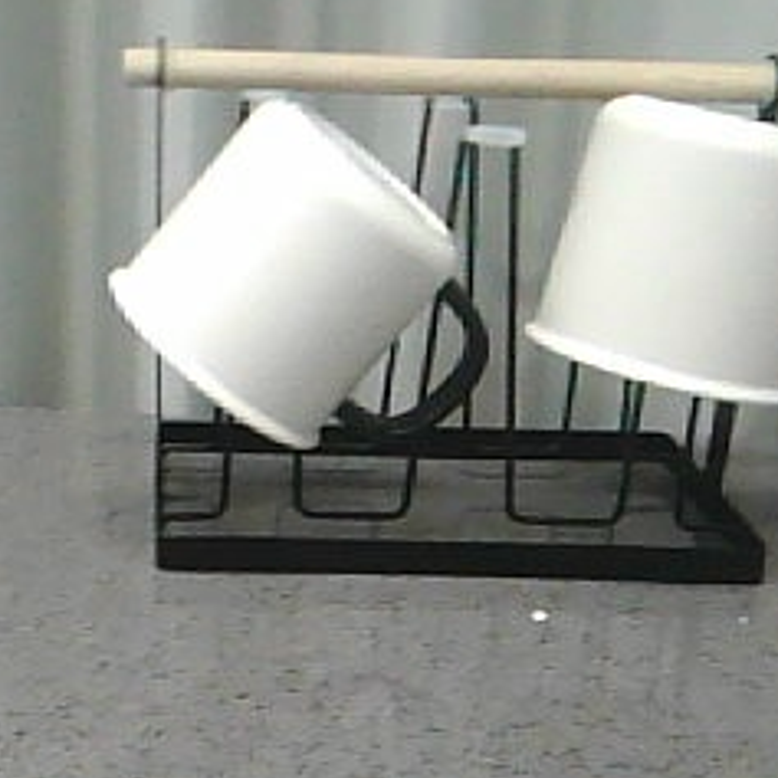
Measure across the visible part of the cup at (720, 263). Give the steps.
Actual size ≈ 8.6 cm
Edge pixels: (679, 389), (767, 124)
Size in the image = √((767 - 679)² + (389 - 124)²) = 279 px
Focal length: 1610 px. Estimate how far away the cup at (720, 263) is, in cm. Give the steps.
Depth = focal length × actual size / size in the image = 1610 × 8.6 / 279 = 49.6 cm
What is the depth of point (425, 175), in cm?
63.0
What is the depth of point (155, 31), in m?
0.703
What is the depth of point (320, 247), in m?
0.514
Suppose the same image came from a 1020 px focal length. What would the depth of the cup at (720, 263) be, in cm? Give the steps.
Depth = focal length × actual size / size in the image = 1020 × 8.6 / 279 = 31.4 cm
